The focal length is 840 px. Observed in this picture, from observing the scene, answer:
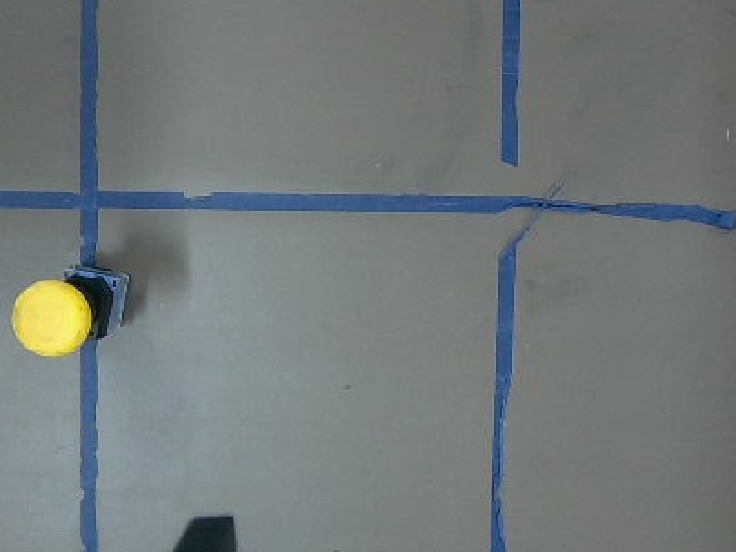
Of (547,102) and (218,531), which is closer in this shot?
(218,531)

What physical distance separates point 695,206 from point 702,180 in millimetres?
15

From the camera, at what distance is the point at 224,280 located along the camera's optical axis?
49.2 centimetres

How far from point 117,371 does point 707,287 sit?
345 millimetres

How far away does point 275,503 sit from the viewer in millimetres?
504

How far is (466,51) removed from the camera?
0.472m

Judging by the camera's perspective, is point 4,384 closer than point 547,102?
No

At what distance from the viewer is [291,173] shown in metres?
0.484

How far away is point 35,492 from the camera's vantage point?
0.509m

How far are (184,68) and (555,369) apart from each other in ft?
0.899

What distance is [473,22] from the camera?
0.470m

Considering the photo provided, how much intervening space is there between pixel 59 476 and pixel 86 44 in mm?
249

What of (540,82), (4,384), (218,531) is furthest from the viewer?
(4,384)

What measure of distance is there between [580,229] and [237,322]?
0.205m

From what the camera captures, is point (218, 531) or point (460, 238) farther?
point (460, 238)

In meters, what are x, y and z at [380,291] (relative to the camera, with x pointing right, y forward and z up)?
(0.008, 0.489, -0.009)

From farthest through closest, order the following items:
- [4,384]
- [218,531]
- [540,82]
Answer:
[4,384], [540,82], [218,531]

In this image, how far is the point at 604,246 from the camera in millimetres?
480

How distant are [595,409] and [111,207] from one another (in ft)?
0.991

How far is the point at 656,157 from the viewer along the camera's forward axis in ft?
1.554

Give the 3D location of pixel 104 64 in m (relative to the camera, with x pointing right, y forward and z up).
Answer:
(-0.148, 0.481, 0.120)

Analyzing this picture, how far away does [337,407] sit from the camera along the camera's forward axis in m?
0.497

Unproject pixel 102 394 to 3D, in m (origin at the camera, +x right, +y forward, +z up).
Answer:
(-0.152, 0.502, -0.068)
